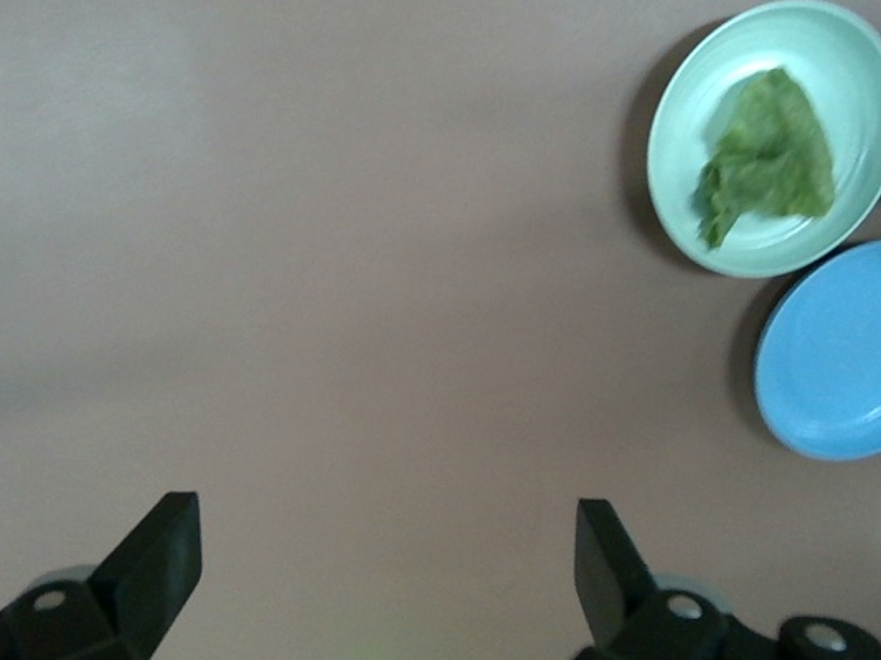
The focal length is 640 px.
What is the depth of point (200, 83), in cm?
43.2
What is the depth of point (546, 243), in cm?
49.4
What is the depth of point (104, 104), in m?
0.43
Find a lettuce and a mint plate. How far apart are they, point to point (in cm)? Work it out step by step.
Lettuce: pixel (766, 159), depth ~ 46.9 cm
Mint plate: pixel (863, 58), depth ~ 46.0 cm
Difference across the image ~ 9.8 cm
Depth difference = 46.9 - 46.0 = 0.9 cm
Distance = sqrt(difference across the image**2 + depth difference**2) = sqrt(9.8**2 + 0.9**2) = 9.8 cm
